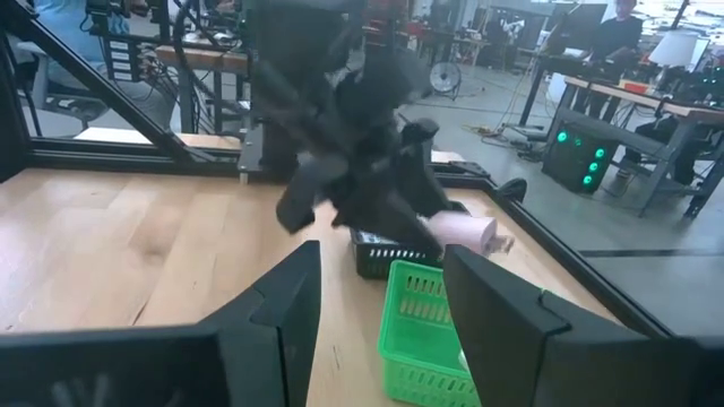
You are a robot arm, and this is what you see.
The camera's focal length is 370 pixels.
remaining TCP advance to the black basket at (378, 250): 24 cm
